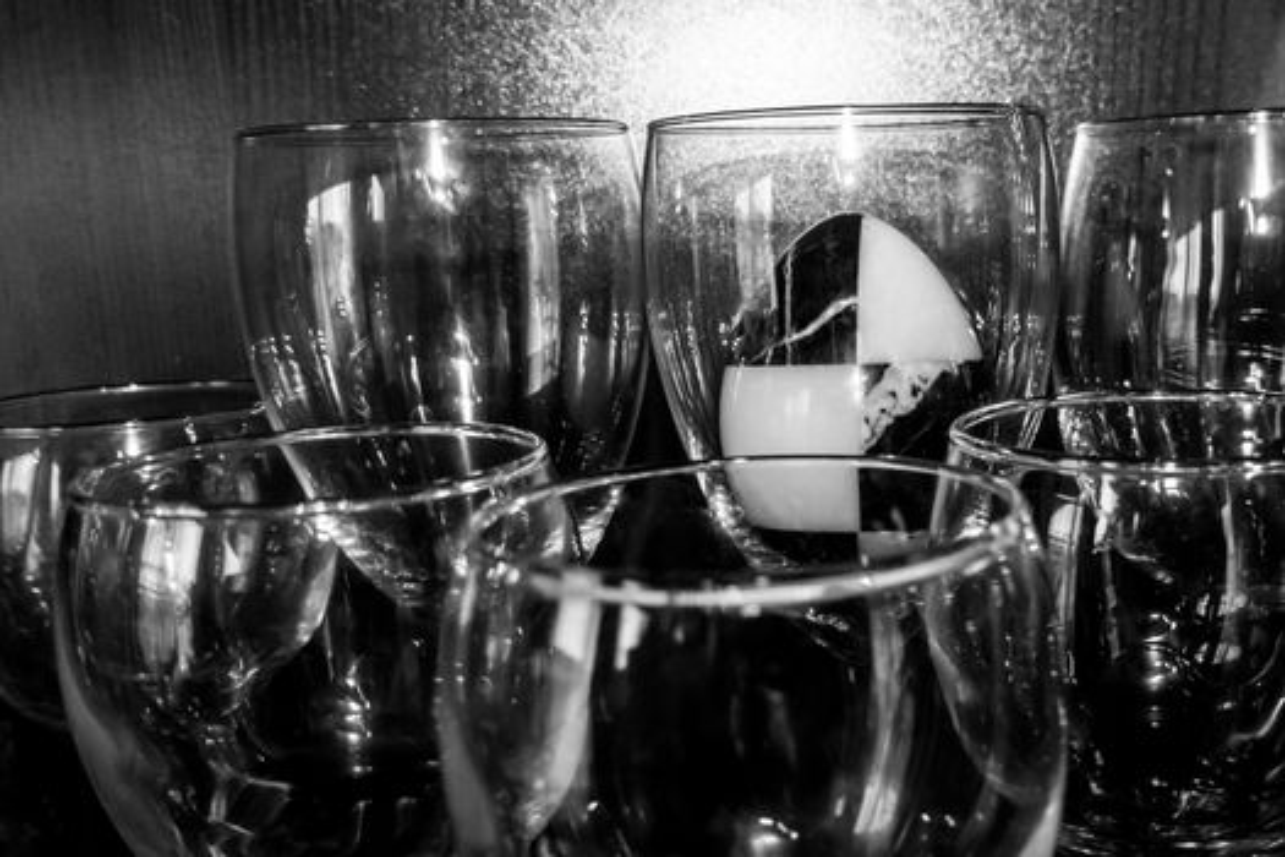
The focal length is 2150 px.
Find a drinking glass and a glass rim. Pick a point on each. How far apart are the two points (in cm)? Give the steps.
Drinking glass: at (444, 275), depth ≈ 43.7 cm
Glass rim: at (764, 586), depth ≈ 28.7 cm
Gap across the image ≈ 7.7 cm
Depth gap = 43.7 − 28.7 = 15.0 cm
Distance = √(gap across the image² + depth gap²) = √(7.7² + 15.0²) = 16.9 cm
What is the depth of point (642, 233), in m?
0.45
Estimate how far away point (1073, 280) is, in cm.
46.1
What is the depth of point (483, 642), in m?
0.30
